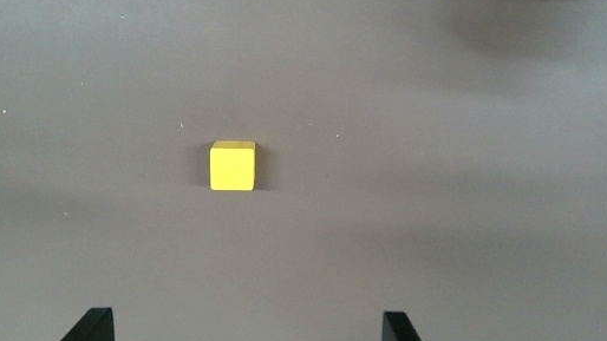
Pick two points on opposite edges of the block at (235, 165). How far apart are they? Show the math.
True size ≈ 5.0 cm
Endpoints: (210, 165), (254, 165)
Apparent size = 254 - 210 = 44 px
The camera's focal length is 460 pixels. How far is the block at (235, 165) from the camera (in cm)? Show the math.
Distance from the camera = focal length * true size / apparent size = 460 * 5.0 / 44 = 52.3 cm
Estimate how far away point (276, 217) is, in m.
0.588
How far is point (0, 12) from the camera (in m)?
0.535
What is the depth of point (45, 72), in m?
0.550
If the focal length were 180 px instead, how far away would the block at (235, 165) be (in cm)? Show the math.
Distance from the camera = focal length * true size / apparent size = 180 * 5.0 / 44 = 20.5 cm
